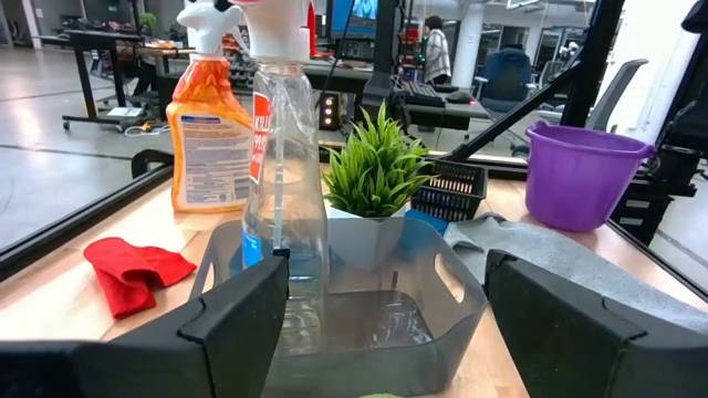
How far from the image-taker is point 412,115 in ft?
3.83

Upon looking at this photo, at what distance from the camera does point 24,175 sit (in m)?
2.69

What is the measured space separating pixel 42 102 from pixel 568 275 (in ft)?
20.04

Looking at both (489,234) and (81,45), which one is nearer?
(489,234)

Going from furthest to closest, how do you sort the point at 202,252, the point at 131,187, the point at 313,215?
the point at 131,187
the point at 202,252
the point at 313,215

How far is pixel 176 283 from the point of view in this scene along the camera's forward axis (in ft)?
1.17

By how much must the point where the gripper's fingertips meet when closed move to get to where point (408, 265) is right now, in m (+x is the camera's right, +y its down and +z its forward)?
(0.040, 0.041, 0.237)

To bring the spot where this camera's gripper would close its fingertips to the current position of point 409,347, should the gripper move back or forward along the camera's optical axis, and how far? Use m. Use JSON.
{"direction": "forward", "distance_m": 0.116}

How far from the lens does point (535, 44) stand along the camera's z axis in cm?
414.4

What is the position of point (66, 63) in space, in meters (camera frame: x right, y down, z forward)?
(-4.207, -2.028, 5.144)

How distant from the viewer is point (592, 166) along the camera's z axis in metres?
0.47

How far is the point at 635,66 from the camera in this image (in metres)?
2.18

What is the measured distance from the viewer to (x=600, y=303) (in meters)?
0.07

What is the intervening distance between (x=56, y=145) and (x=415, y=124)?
3685 millimetres

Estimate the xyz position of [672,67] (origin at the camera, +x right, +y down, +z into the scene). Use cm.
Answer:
(277.5, -119.3, 312.8)

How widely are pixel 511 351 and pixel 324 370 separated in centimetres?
15.9

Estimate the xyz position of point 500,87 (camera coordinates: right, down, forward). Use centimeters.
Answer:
(159.5, -128.3, 396.8)

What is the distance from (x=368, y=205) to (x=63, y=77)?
20.373 feet

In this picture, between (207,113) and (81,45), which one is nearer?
(207,113)

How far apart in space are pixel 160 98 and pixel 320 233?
4.65 m

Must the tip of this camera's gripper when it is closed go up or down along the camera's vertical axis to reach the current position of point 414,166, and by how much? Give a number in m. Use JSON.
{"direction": "up", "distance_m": 0.057}

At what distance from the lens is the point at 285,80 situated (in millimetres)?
218

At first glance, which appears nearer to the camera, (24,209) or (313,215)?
(313,215)

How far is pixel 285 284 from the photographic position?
0.10 metres

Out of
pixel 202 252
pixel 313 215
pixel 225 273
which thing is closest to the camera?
pixel 313 215

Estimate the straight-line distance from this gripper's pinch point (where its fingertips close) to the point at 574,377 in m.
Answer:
0.05

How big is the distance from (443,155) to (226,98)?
484 millimetres
